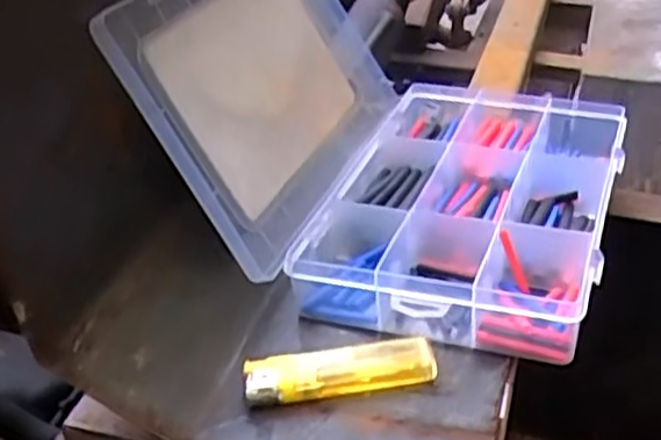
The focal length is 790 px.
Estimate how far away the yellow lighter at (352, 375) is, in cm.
33.2
